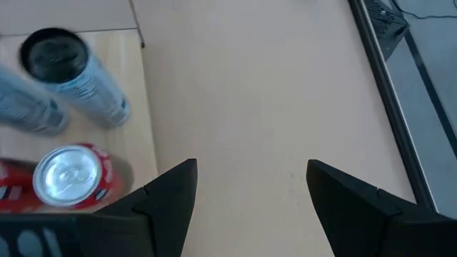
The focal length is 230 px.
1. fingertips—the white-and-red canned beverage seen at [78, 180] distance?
17.2 centimeters
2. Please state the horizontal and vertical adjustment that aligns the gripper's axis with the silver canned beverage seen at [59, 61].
15.6 centimeters left, 4.2 centimeters up
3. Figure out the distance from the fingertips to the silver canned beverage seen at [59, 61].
19.4 centimeters
